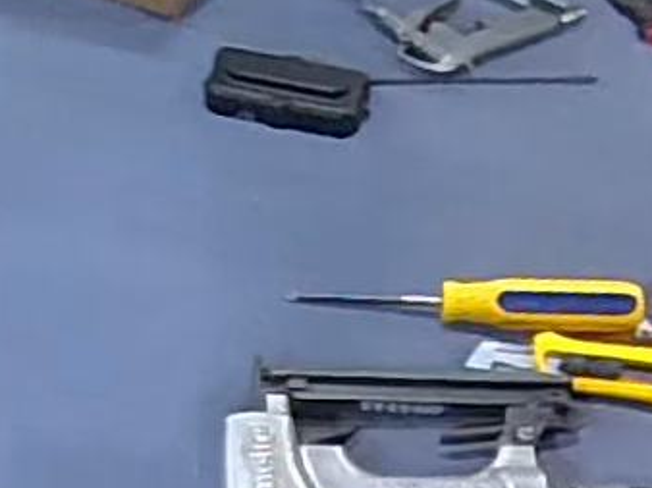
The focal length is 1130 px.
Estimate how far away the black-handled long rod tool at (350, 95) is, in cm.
76.3
